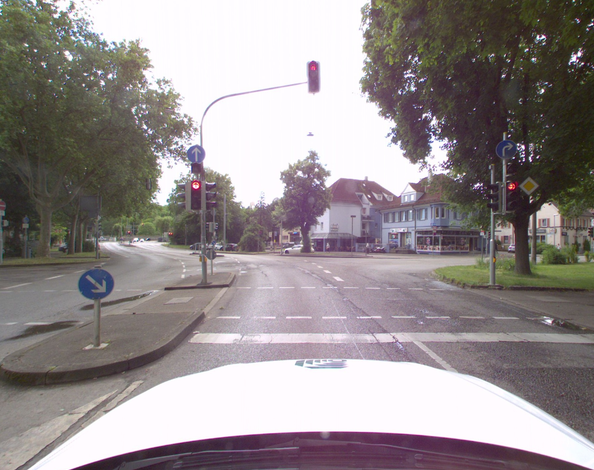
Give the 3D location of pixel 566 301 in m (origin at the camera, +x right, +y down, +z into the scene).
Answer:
(7.07, 1.70, 7.86)

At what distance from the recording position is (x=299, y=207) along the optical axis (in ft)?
120

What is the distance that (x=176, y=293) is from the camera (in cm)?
974

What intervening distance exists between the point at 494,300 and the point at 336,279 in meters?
5.71

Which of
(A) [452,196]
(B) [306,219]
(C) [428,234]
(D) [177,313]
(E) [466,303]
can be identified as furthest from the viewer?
(C) [428,234]

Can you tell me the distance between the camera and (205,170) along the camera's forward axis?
11.0 meters

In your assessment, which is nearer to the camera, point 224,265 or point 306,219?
point 224,265

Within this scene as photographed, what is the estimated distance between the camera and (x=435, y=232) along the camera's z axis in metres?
40.0

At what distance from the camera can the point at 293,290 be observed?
31.4 feet

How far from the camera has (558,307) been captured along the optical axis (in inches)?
276

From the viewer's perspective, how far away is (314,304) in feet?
25.1

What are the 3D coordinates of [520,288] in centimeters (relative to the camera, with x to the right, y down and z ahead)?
(732, 173, 990)

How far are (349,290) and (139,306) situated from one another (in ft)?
18.6

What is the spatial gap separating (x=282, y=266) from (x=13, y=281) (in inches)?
470

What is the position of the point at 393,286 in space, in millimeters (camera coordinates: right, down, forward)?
(3335, 1736, 10704)

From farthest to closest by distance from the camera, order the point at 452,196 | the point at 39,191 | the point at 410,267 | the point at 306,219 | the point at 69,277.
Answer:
the point at 306,219, the point at 39,191, the point at 410,267, the point at 69,277, the point at 452,196

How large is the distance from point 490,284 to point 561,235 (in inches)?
2002

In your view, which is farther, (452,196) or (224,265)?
(224,265)

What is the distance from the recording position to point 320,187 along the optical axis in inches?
1360

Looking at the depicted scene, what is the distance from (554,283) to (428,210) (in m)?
34.8

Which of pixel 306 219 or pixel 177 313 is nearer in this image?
pixel 177 313

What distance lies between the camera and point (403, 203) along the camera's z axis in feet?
162

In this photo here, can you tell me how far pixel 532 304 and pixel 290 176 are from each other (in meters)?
31.0
